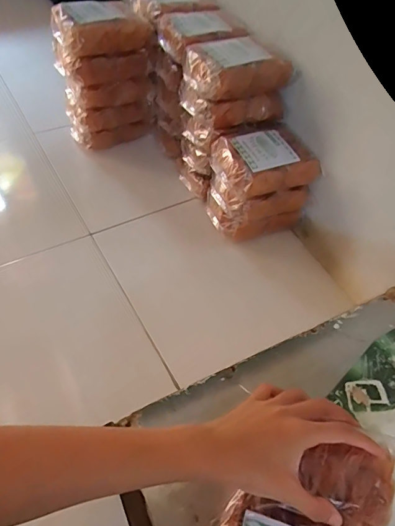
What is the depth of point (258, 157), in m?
0.708
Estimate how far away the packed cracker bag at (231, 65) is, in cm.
71.9
